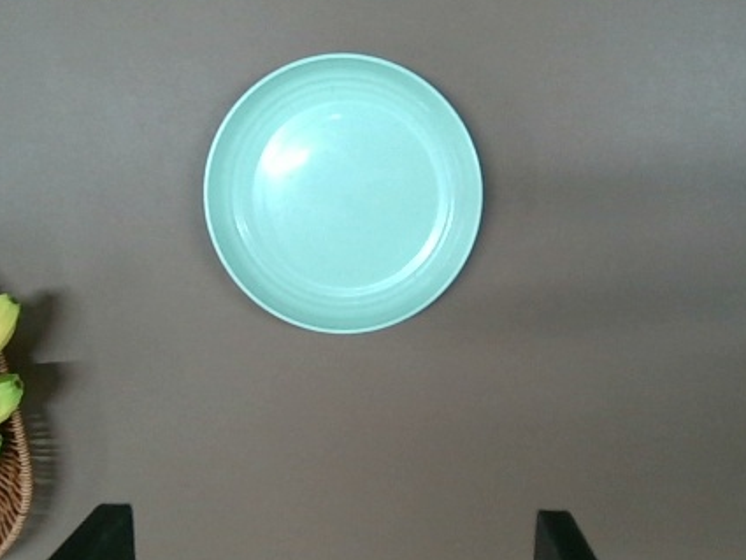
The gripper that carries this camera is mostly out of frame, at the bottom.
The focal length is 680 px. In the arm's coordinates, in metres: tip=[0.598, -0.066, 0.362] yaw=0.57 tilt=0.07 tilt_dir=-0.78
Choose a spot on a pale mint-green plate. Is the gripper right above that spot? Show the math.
Pale mint-green plate: at (344, 202)
Spot straight below the gripper: (358, 298)
Gap right in the image ≈ -0.008 m
Gap up in the image ≈ 0.071 m
Image right, in the arm's axes = (cos(yaw), sin(yaw)) = (cos(0.57), sin(0.57)) = (0.842, 0.540)
Image up, in the arm's axes = (-sin(yaw), cos(yaw)) = (-0.540, 0.842)
Move = gap right × image right + gap up × image up = -0.008 × (0.842, 0.540) + 0.071 × (-0.540, 0.842) = (-0.045, 0.055) m
Target = tip + move = (0.598, -0.066) + (-0.045, 0.055) = (0.553, -0.011) m
Length of the move = √((-0.045)² + 0.055²) = 0.071 m
Lined up (within 0.02 m)? 0.071 ≥ 0.02, so no
